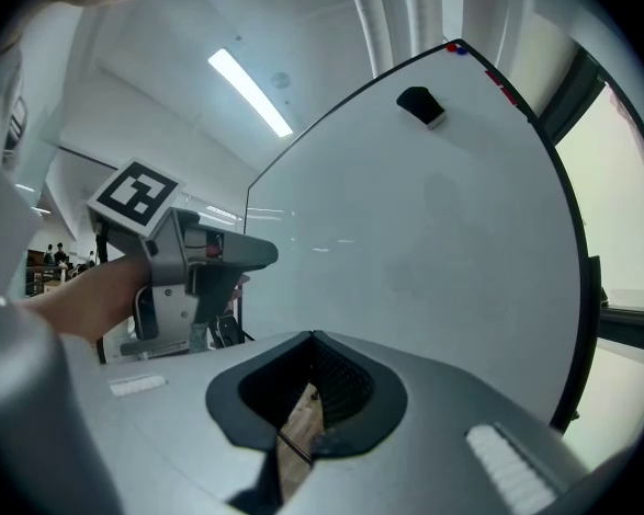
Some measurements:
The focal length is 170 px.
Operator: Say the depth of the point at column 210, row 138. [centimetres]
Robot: 201.8 centimetres
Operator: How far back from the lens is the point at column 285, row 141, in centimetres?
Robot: 228.8 centimetres
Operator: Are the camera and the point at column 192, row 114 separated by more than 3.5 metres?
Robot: No
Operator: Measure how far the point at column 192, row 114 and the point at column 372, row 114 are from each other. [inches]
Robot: 112.5 inches
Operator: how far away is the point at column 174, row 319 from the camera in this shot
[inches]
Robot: 4.0 inches
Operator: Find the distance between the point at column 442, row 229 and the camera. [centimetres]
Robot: 25.8 centimetres
